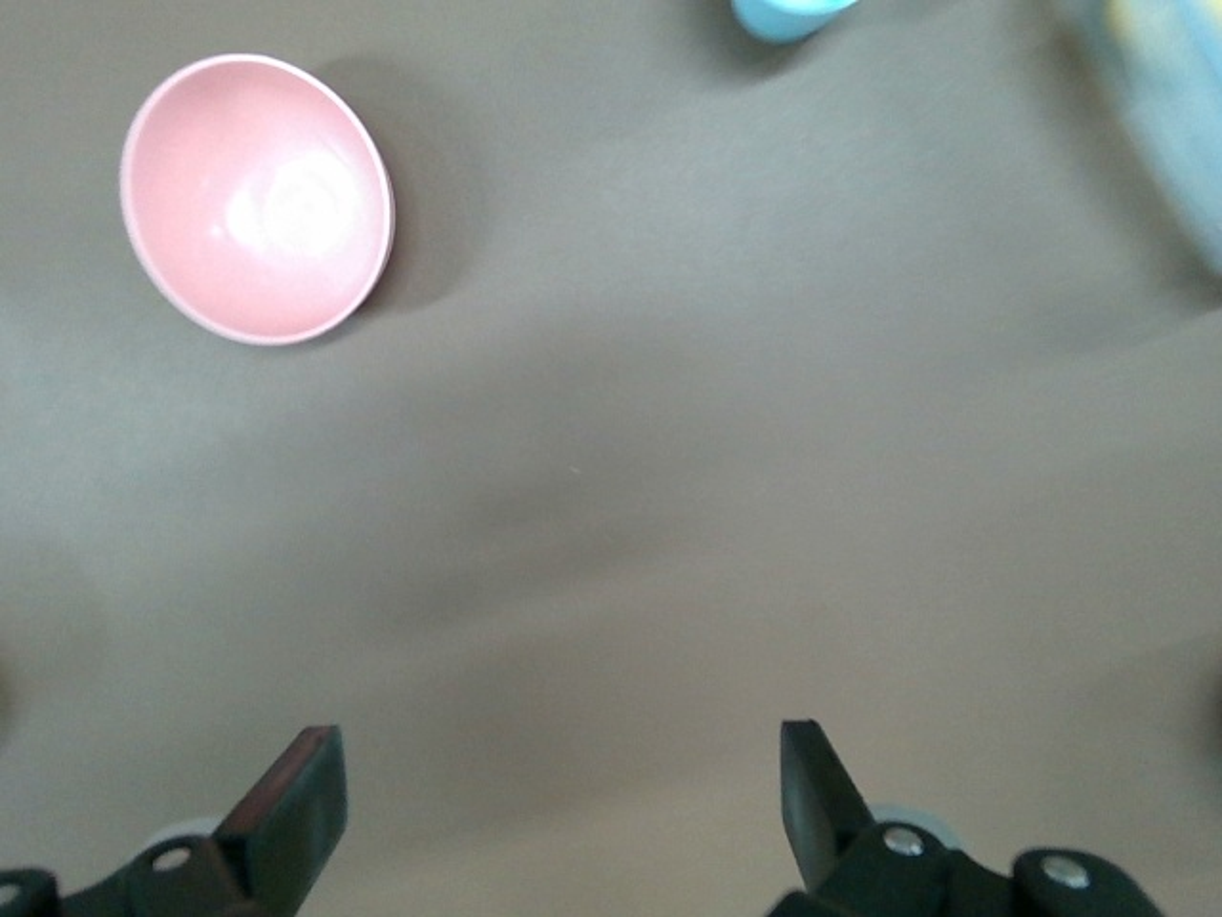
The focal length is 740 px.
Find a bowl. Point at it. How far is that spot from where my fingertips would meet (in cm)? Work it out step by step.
Where the fingertips would meet: at (567, 730), depth ~ 16.4 cm
Bowl: at (256, 199), depth ~ 40.1 cm
Ahead = object depth - fingertip depth = 40.1 - 16.4 = 23.7 cm
Right of the fingertips ~ -18.6 cm
Down from the fingertips ~ -20.3 cm
Total distance = sqrt(ahead**2 + right**2 + down**2) = sqrt(23.7**2 + (-18.6)**2 + (-20.3)**2) = 36.3 cm
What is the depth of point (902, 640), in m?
0.462
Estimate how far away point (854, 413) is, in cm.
42.6
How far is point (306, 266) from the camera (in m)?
0.412
